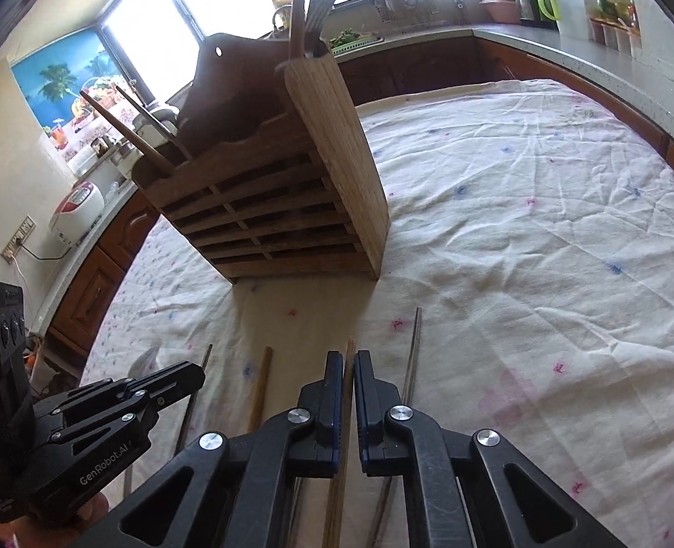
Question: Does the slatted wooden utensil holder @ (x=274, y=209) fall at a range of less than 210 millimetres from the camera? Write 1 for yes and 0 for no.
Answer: 1

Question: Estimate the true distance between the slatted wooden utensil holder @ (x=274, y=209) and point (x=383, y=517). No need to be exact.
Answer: 170 millimetres

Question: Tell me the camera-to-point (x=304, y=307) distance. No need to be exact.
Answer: 194 millimetres, roughly.

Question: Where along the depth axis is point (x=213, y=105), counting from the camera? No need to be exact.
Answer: Its depth is about 166 millimetres.

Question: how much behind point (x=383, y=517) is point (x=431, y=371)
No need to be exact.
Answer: 39 millimetres, approximately.

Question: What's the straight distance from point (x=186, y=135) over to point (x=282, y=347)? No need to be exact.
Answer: Best guess: 180 millimetres.

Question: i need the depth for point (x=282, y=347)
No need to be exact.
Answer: Around 179 millimetres.

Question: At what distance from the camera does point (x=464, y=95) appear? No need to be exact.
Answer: That's 322 millimetres.

